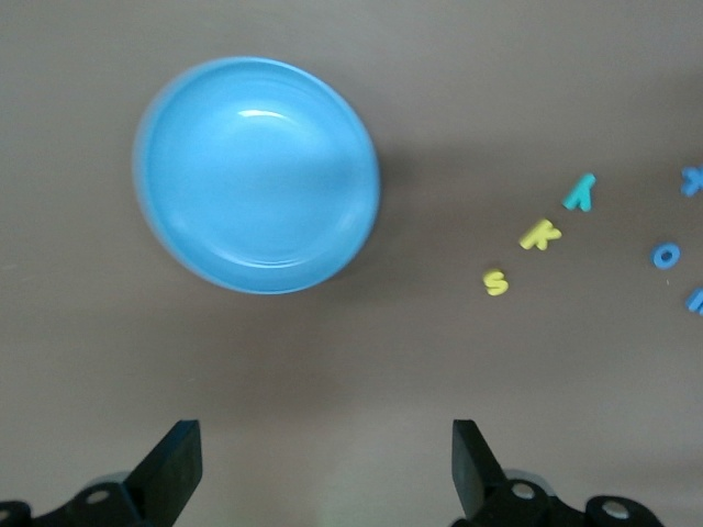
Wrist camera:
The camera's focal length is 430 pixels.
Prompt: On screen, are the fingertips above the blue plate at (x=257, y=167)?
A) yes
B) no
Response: B) no

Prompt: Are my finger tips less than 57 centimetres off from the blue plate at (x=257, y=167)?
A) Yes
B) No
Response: A) Yes

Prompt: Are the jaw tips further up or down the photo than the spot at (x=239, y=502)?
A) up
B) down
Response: A) up

